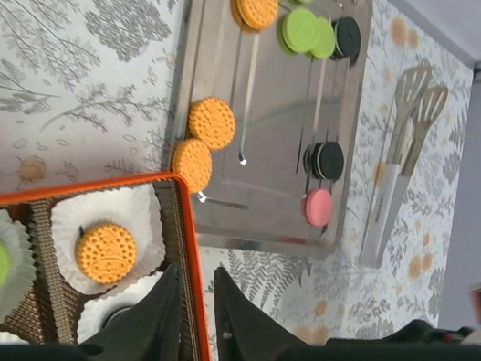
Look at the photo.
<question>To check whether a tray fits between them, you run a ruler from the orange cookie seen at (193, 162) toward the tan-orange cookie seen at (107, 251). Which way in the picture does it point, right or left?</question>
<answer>Left.</answer>
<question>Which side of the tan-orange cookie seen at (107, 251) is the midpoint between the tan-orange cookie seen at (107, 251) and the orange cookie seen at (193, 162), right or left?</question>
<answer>Right.</answer>
